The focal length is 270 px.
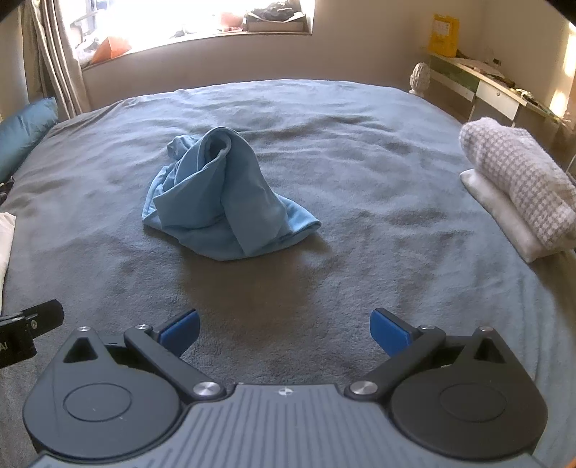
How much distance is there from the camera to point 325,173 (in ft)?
1.387

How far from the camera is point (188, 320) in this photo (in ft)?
0.401

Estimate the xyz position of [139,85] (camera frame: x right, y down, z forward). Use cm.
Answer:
(-86.2, -95.4, 118.4)

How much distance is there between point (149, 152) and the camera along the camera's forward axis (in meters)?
0.468

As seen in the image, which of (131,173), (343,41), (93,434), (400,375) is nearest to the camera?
(93,434)

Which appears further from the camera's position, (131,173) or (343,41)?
(343,41)

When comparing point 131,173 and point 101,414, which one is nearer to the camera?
point 101,414

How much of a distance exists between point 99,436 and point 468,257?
0.410 meters

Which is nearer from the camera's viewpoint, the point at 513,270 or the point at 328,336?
the point at 328,336

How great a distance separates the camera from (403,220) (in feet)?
1.171

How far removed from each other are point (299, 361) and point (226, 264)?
0.137m

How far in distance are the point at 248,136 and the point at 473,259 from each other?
451mm

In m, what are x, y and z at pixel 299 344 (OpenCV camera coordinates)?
(0.012, 0.092, 0.246)

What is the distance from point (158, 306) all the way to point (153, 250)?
3.17 inches

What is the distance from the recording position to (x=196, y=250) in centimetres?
30.5

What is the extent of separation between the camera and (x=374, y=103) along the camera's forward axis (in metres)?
0.667

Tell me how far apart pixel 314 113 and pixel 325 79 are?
102.8 centimetres

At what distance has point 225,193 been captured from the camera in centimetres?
29.8

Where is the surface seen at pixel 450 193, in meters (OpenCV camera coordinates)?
(0.294, -0.098, 0.411)

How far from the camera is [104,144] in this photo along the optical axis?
1.682 feet

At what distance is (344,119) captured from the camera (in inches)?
22.40

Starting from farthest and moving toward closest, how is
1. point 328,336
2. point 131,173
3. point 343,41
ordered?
point 343,41 → point 131,173 → point 328,336

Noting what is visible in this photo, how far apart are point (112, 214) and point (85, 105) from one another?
146.1 centimetres
